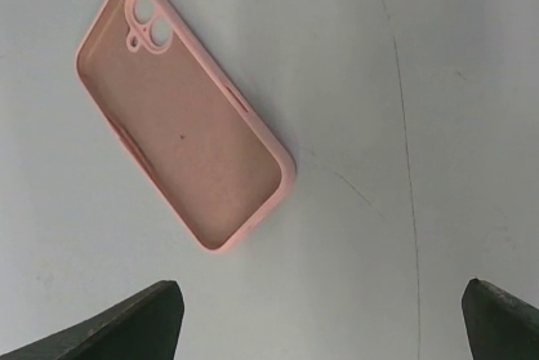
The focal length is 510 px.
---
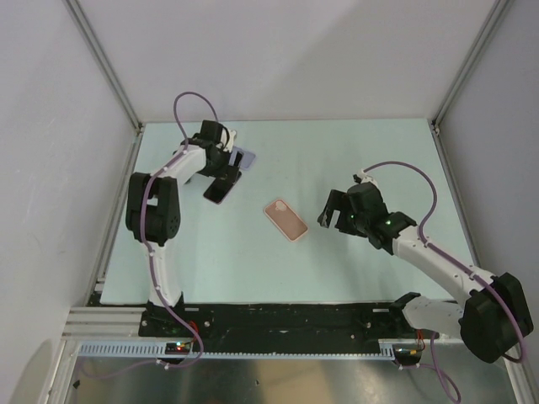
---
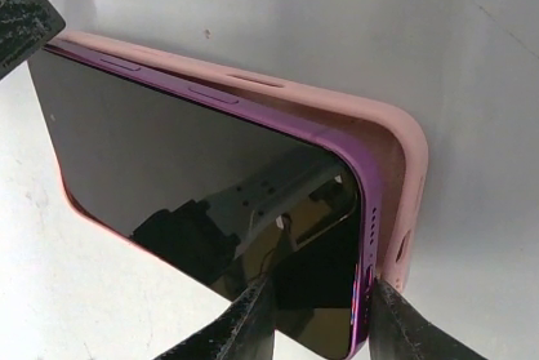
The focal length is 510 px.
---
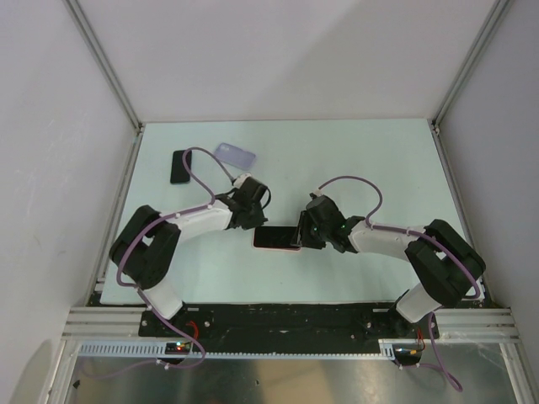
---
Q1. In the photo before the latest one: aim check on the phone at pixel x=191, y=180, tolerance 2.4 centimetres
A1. No.

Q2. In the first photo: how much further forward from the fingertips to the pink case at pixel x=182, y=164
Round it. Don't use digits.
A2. Fourteen centimetres.

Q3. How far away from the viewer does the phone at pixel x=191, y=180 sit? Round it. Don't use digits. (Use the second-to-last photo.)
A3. Sixteen centimetres.

